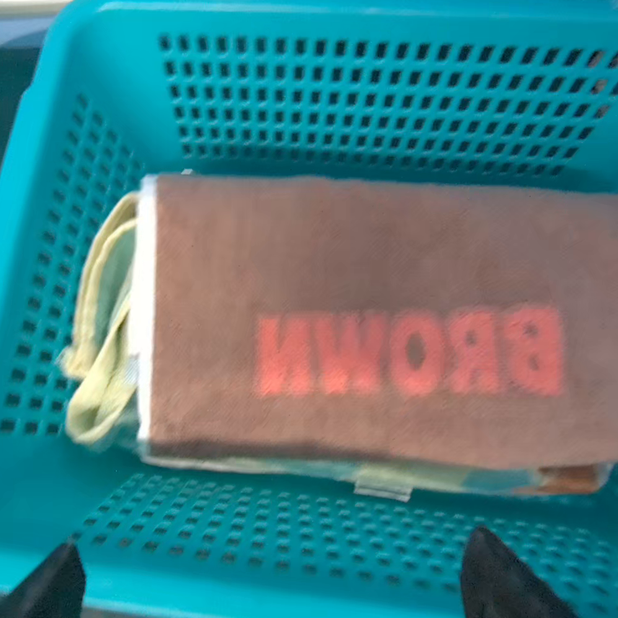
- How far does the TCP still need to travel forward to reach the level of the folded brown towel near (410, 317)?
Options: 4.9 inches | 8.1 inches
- 4.9 inches
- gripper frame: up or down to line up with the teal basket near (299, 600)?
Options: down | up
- down
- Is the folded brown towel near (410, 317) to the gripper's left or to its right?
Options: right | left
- right
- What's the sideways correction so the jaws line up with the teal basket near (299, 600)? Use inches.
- 0.7 inches to the right.
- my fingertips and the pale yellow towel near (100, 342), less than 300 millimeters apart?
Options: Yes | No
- Yes
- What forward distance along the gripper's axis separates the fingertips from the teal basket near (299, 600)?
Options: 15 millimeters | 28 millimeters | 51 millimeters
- 28 millimeters
